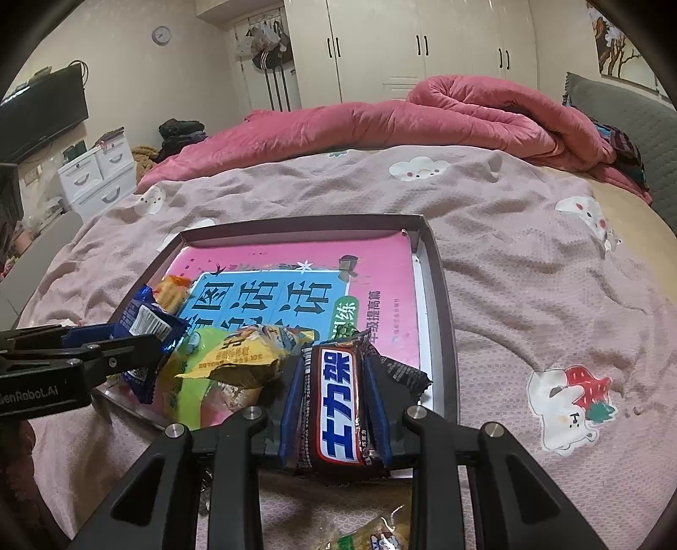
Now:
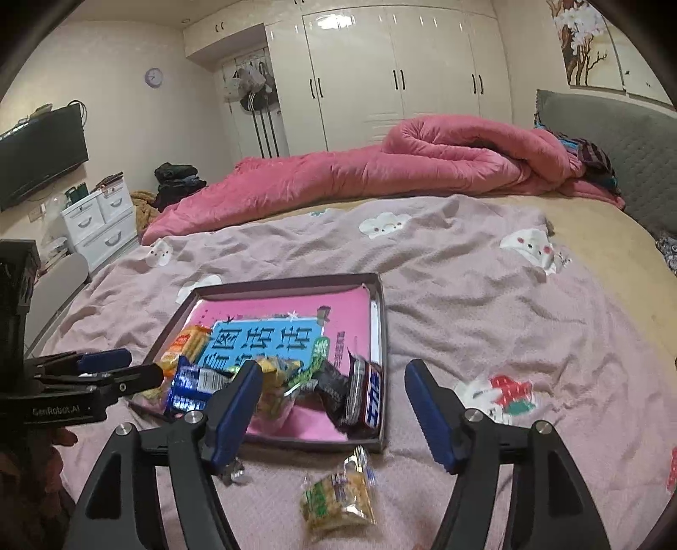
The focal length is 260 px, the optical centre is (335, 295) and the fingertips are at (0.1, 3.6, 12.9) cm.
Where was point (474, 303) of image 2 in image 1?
[545, 269]
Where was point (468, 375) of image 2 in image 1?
[543, 365]
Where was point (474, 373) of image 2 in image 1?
[549, 361]
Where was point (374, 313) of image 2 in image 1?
[417, 269]
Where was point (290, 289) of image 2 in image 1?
[303, 233]
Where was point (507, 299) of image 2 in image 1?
[578, 270]
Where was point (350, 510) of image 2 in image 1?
out of view
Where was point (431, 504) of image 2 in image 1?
out of view
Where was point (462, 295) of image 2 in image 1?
[531, 257]
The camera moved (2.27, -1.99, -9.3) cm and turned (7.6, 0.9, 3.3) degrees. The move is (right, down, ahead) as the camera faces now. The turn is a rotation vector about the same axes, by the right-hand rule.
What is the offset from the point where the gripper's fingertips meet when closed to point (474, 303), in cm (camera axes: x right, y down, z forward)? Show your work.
In image 1: (545, 269)
Lens distortion: too large to triangulate
Depth by eye ≈ 28.1 cm
Right of the camera ≈ 16.7 cm
Down from the camera ≈ 0.9 cm
From the fingertips = (right, down, depth) − fingertips = (16.7, 0.9, 28.1) − (0.1, 3.6, 12.9) = (16.6, -2.7, 15.2) cm
Would closing now pinch that exact spot? no
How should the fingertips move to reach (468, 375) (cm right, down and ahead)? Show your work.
In image 1: (543, 365)
Lens distortion: too large to triangulate
Depth by eye ≈ 23.5 cm
Right of the camera ≈ 13.7 cm
Down from the camera ≈ 8.3 cm
From the fingertips = (right, down, depth) − fingertips = (13.7, 8.3, 23.5) − (0.1, 3.6, 12.9) = (13.6, 4.7, 10.6) cm
Would closing now pinch that exact spot? no
